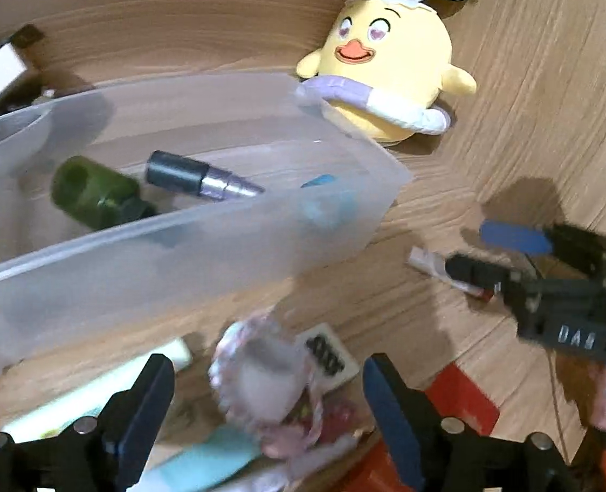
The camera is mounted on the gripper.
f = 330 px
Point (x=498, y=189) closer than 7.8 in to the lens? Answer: Nope
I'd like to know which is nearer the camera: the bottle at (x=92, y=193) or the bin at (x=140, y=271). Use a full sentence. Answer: Of the bottle at (x=92, y=193) and the bin at (x=140, y=271), the shallower in depth is the bin.
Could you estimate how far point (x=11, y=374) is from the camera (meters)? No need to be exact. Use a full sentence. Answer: The camera is separated from point (x=11, y=374) by 0.12 m.
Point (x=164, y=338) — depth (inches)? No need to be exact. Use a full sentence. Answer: The distance from the camera to point (x=164, y=338) is 6 in.
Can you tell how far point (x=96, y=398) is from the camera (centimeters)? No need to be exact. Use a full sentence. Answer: Point (x=96, y=398) is at a depth of 12 cm.
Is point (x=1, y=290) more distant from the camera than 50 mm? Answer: Yep
